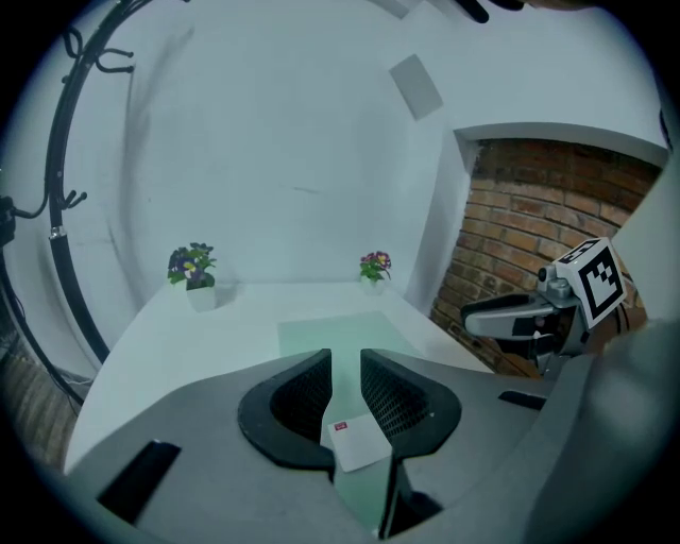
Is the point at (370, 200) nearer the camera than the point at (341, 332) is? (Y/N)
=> N
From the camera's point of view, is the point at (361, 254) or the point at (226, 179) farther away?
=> the point at (361, 254)
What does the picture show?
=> A wide-angle view past dark gripper fingers shows a white table with two potted flowers, a small white item between the fingers, and another gripper with a black-and-white marker on the right.
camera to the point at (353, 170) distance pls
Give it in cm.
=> 48.3 cm
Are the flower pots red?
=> No, they're white.
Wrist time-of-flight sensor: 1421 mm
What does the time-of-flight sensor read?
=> The time-of-flight sensor reads 1421 mm.
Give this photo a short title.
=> Gripper over a white table
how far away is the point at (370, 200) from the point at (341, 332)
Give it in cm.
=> 45.6 cm
